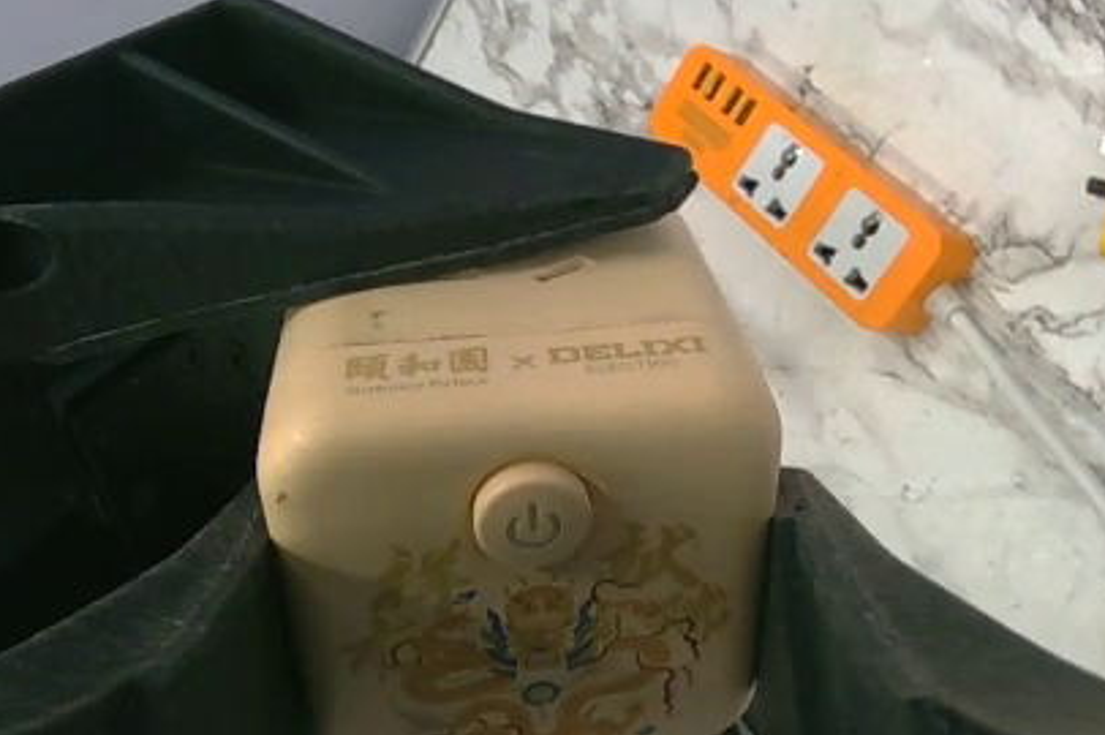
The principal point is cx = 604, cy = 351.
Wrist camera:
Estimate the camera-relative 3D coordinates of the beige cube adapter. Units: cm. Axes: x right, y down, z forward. (-0.8, 1.1, 10.6)
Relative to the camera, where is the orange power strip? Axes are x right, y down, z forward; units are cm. (10.7, -4.0, 41.9)
